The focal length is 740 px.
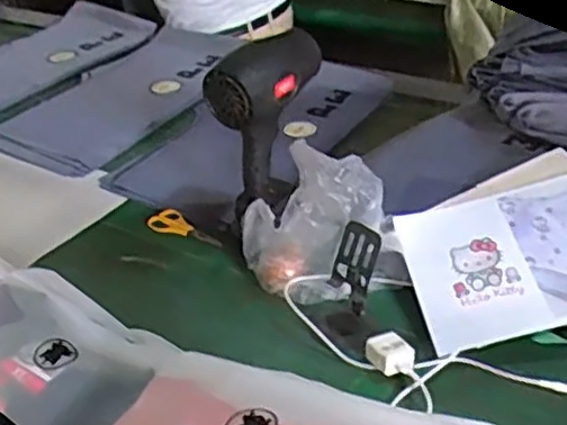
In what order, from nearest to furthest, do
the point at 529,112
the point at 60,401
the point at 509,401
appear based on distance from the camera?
the point at 60,401 → the point at 509,401 → the point at 529,112

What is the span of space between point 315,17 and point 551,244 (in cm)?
129.1

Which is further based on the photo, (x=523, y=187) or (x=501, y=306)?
(x=523, y=187)

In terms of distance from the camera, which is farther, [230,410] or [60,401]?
[60,401]

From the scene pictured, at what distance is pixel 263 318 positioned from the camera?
35.19 inches

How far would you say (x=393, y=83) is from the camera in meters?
1.40

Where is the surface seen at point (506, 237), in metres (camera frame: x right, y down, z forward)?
(0.270, 0.031, 0.895)

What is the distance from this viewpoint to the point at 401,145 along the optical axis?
3.616 ft

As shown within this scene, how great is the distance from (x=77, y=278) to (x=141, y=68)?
681 millimetres

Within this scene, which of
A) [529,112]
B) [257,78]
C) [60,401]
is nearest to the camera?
[60,401]

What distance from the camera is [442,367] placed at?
31.52 inches

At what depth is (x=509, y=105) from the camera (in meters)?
1.02

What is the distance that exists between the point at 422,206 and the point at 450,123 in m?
0.21

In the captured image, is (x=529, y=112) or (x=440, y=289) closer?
(x=440, y=289)

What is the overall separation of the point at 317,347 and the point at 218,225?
293 mm

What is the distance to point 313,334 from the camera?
0.87m

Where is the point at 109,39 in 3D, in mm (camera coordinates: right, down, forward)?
(-382, -380, 1635)

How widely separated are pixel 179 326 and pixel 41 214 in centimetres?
60.1

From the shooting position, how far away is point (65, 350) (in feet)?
2.06

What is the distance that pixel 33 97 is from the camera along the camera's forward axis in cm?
145.9

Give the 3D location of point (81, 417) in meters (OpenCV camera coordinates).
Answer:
(-0.157, 0.160, 0.578)

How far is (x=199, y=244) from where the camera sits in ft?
3.44

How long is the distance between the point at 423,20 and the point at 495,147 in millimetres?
1046
